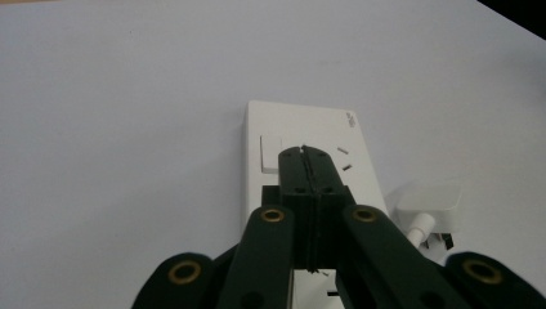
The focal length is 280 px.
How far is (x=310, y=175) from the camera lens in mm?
91

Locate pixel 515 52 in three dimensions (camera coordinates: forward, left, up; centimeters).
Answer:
(40.8, -35.6, 15.1)

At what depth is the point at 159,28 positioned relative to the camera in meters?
0.276

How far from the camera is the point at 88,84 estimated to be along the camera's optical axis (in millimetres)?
216

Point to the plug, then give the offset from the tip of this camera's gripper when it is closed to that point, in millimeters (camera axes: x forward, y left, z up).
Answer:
[430, 210], offset (53, -85, -26)

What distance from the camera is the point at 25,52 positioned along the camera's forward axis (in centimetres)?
22.3

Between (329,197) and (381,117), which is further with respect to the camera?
(381,117)

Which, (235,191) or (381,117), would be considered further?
(381,117)

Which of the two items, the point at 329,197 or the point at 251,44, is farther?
the point at 251,44

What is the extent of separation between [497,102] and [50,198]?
0.424 metres

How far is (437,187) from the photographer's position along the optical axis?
0.624 ft

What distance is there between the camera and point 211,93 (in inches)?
9.30

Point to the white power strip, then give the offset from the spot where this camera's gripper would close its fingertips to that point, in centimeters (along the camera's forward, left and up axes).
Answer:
(294,126), offset (8.3, -0.5, 2.7)

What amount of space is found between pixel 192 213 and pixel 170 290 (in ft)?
0.399

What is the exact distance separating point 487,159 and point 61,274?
0.328 m

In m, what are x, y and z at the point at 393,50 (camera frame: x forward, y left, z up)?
(0.340, -0.147, 0.127)

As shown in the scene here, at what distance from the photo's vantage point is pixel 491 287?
5.3cm

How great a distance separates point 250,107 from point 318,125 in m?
0.051

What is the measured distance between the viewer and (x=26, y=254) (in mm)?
141
